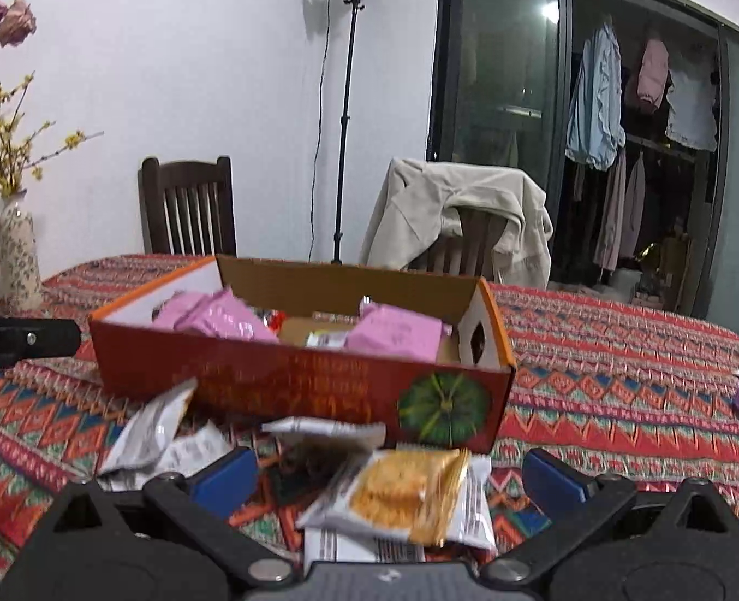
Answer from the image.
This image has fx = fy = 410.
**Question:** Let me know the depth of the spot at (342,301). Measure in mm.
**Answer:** 471

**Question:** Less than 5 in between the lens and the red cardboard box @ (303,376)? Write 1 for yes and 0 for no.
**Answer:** 0

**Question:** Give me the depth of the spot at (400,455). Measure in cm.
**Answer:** 21.4

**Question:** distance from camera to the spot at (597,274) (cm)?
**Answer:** 306.6

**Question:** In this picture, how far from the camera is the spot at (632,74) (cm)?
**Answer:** 198.4

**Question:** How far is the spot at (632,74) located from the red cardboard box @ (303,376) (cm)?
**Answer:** 296.0

